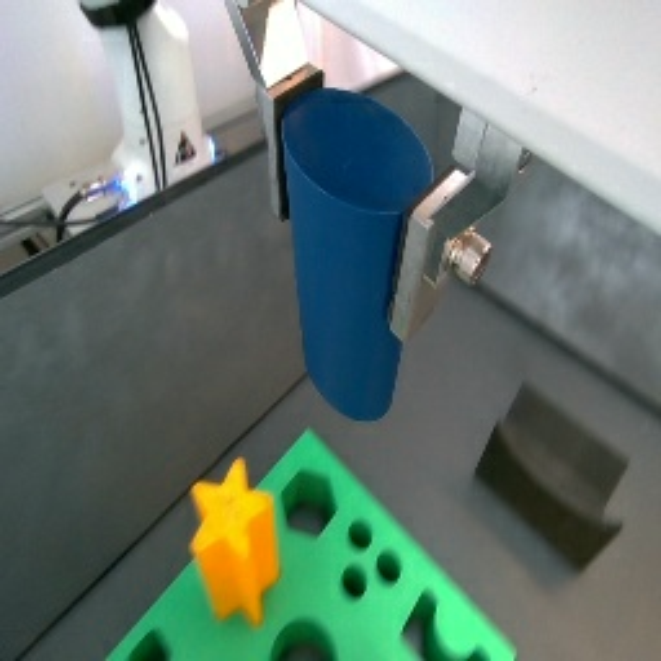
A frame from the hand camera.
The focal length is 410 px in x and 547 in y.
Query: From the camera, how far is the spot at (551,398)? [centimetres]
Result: 51.5 centimetres
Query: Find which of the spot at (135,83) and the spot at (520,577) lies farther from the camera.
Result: the spot at (135,83)
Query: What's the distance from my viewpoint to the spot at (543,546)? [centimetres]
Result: 41.2 centimetres
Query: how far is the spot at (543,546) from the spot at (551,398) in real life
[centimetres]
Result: 15.9 centimetres
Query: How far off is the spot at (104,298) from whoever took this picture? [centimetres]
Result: 38.8 centimetres
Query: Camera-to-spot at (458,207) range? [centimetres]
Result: 10.6 centimetres
